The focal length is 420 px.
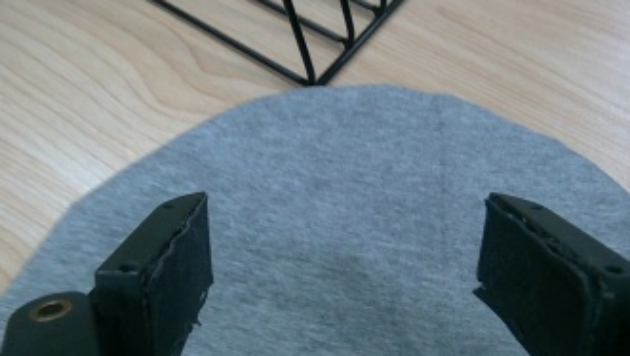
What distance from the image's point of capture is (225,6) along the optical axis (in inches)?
8.21

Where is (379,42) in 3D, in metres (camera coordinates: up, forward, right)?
(0.066, 0.206, 0.032)

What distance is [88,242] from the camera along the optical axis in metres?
0.131

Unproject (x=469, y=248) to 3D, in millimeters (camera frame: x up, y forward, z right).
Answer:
(-25, 148, 55)

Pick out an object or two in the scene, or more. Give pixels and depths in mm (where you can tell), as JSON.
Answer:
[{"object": "grey hat", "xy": [354, 250], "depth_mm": 144}, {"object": "wire rack", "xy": [307, 21]}]

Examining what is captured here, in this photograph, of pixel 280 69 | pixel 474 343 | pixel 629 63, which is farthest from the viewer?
pixel 629 63

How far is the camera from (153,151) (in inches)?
6.40

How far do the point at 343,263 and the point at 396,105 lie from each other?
7.5cm

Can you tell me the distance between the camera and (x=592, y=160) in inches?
7.08

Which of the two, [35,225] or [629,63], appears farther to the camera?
[629,63]

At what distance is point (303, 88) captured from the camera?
0.178 metres

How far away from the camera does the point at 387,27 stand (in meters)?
0.211

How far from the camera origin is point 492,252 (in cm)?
9.0

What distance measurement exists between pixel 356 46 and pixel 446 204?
9.0 cm

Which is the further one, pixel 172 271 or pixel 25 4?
pixel 25 4

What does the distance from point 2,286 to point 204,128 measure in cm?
8.7

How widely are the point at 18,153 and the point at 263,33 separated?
0.116 meters

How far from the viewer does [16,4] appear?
19.7cm
